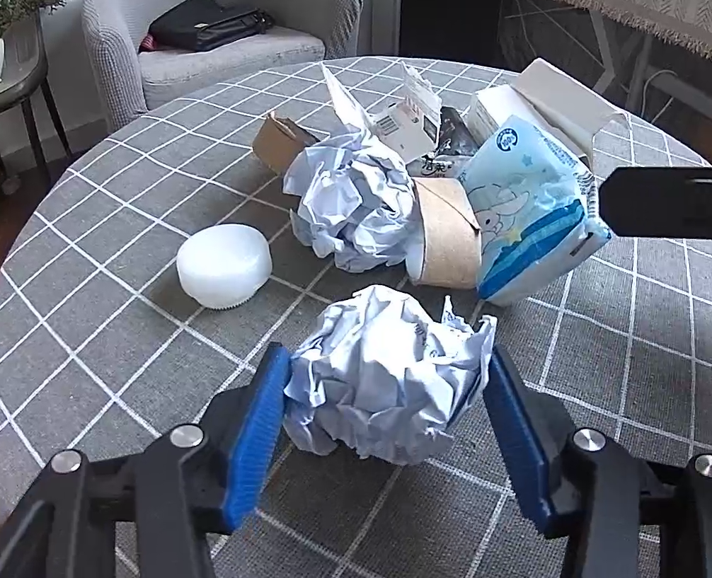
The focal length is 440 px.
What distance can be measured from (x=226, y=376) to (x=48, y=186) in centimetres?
126.7

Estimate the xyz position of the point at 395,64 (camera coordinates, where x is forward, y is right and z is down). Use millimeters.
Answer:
(373, 36, -212)

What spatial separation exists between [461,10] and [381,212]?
1.60 metres

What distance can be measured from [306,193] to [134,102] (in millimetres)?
904

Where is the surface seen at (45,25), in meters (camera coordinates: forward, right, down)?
(0.982, -1.078, -0.836)

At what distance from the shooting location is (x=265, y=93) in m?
0.32

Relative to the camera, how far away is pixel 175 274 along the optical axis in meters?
0.18

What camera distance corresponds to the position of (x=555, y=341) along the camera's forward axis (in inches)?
6.03

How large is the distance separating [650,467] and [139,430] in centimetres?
14.7

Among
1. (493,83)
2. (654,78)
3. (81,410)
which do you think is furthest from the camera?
(654,78)

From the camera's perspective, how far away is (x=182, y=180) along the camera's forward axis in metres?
0.23

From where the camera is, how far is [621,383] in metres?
0.14

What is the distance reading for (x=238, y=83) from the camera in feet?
1.12

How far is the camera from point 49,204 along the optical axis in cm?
21.9

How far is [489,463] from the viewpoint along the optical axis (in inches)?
4.82

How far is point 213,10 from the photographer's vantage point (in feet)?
3.52

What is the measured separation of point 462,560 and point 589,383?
0.255 ft

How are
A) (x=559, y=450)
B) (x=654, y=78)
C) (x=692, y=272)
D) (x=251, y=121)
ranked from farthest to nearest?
(x=654, y=78) > (x=251, y=121) > (x=692, y=272) > (x=559, y=450)

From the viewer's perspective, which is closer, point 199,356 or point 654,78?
point 199,356

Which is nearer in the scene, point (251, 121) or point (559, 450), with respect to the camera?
point (559, 450)

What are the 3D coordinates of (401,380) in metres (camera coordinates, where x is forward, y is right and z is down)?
(0.103, 0.011, 0.022)

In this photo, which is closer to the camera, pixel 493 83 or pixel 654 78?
pixel 493 83

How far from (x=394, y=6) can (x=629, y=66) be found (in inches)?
32.68
